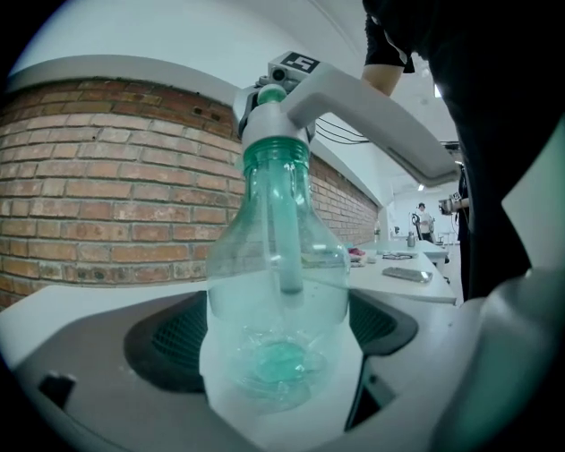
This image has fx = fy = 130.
Query: Find out if point (255,280) is farther than 1.2 in from the camera
True or false?
Result: true
Query: Find out if point (405,225) is farther than 60 in from the camera
True or false?
Result: true
Query: Find out if point (359,325) is farther than 4 in from the camera
True or false?
Result: false
Query: Find out if point (203,193) is farther than 10 in from the camera
True or false?
Result: true
Query: Find out if point (210,120) is farther than 13 in from the camera
True or false?
Result: true
Query: Find out if point (328,128) is farther than 50 in from the camera
True or false?
Result: false
Query: Can you measure point (203,193) to point (210,120)?
Result: 12.2 in
Query: I want to know how far point (279,311) is from the camera.
Result: 2.5 in
